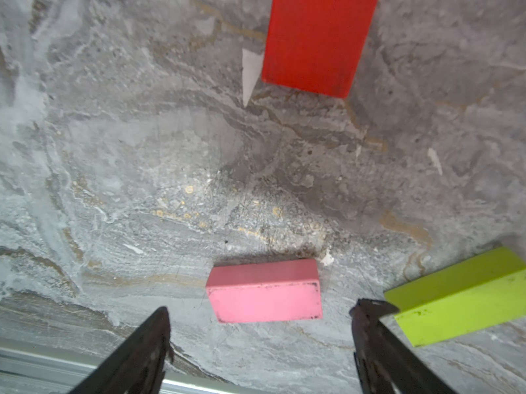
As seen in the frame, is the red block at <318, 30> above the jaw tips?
yes

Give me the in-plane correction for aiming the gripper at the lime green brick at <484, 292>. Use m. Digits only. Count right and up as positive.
[0.101, 0.006]

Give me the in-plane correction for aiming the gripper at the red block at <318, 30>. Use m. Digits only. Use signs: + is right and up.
[0.016, 0.099]

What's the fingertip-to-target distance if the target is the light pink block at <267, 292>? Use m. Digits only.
0.017

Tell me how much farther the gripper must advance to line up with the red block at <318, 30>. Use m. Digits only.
0.016

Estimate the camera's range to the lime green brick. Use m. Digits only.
0.101

